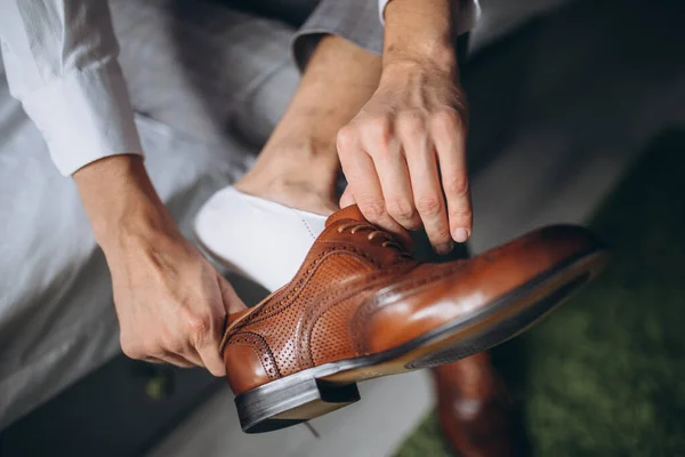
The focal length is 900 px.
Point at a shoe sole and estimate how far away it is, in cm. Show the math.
Pixel: (412, 353)
Edges: (241, 418), (604, 264)
Span in the image = √((604 − 241)² + (418 − 264)²) = 394 px
Physical span ≈ 26.3 cm
Depth = focal length × physical span ÷ span in the image = 900 × 26.3 ÷ 394 = 60.1 cm
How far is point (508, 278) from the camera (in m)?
0.573
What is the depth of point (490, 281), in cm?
57.7
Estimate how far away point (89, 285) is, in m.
0.736
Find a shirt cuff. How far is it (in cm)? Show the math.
Pixel: (85, 117)
Edges: (33, 121), (133, 113)
Span in the image = √((133 − 33)² + (121 − 113)²) = 100 px
Physical span ≈ 7.9 cm
Depth = focal length × physical span ÷ span in the image = 900 × 7.9 ÷ 100 = 71.1 cm
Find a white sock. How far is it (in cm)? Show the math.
Pixel: (257, 235)
Edges: (195, 218), (308, 250)
Span in the image = √((308 − 195)² + (250 − 218)²) = 117 px
Physical span ≈ 9.5 cm
Depth = focal length × physical span ÷ span in the image = 900 × 9.5 ÷ 117 = 73.1 cm
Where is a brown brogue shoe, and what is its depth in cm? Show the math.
Pixel: (389, 315)
Edges: (228, 367), (602, 247)
Span in the image = √((602 − 228)² + (367 − 247)²) = 393 px
Physical span ≈ 27.2 cm
Depth = focal length × physical span ÷ span in the image = 900 × 27.2 ÷ 393 = 62.3 cm
